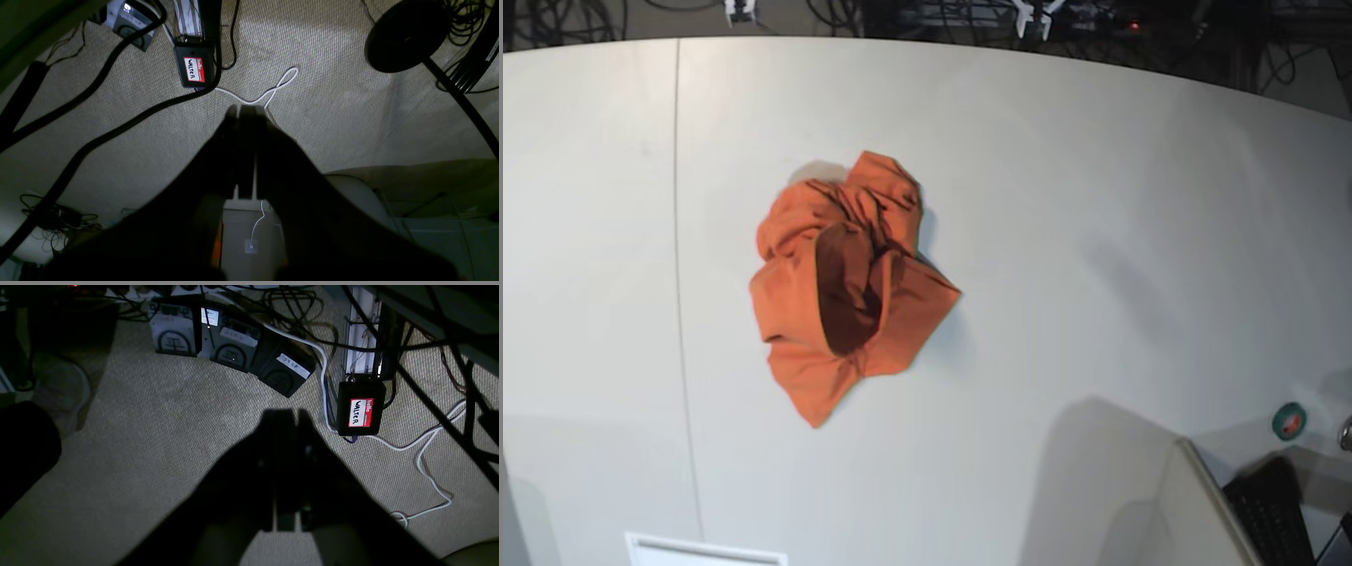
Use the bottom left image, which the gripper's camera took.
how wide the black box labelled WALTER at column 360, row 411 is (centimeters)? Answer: 10.3 cm
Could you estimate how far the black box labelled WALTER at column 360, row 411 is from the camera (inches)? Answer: It's roughly 26.5 in from the lens.
